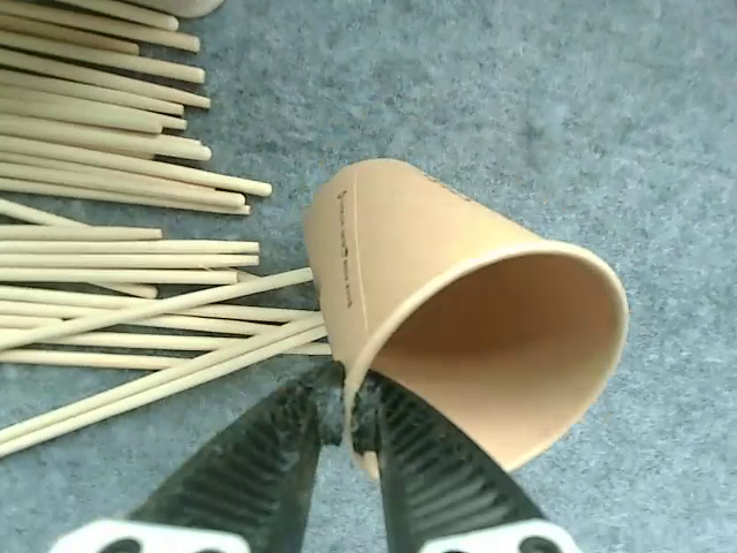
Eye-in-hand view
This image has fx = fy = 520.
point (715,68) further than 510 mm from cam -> no
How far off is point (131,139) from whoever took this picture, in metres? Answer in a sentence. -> Point (131,139) is at a depth of 0.205 m.
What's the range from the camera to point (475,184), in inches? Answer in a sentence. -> Seen from the camera, point (475,184) lies at a depth of 8.8 in.
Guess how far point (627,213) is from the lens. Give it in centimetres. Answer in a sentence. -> From the lens, point (627,213) is about 23.0 cm away.
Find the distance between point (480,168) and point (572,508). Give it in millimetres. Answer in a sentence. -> The distance of point (480,168) from point (572,508) is about 165 mm.
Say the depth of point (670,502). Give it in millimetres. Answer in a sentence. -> Looking through the camera, point (670,502) is about 251 mm away.
